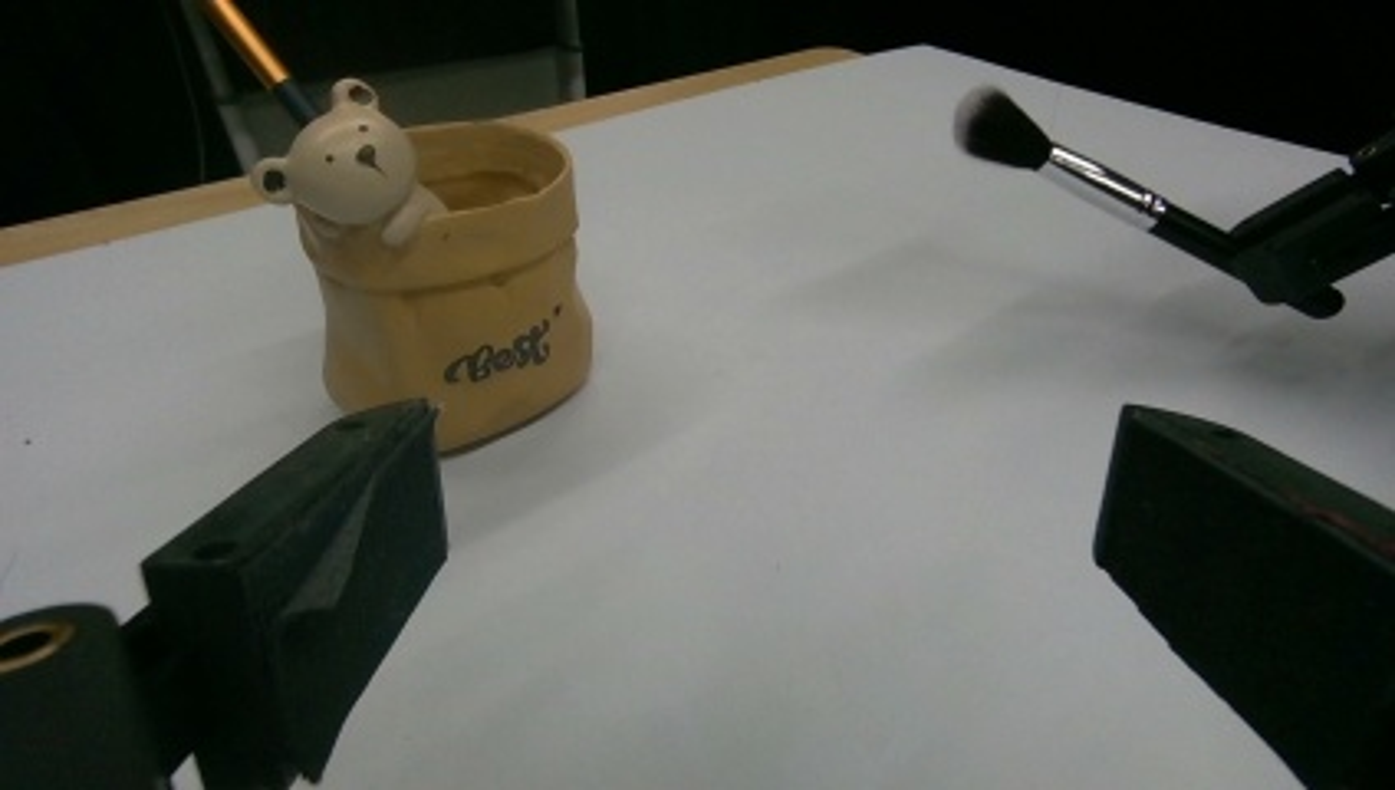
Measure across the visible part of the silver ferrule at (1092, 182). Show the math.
True size ≈ 4.4 cm
Edges: (1050, 161), (1162, 217)
Size in the image = √((1162 − 1050)² + (217 − 161)²) = 125 px
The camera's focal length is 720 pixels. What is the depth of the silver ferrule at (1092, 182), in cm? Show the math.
Distance = focal length × true size / size in the image = 720 × 4.4 / 125 = 25.3 cm
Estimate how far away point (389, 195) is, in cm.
16.6
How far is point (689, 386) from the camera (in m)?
0.251
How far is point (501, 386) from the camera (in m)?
0.214
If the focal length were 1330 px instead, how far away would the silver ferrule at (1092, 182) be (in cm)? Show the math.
Distance = focal length × true size / size in the image = 1330 × 4.4 / 125 = 46.8 cm
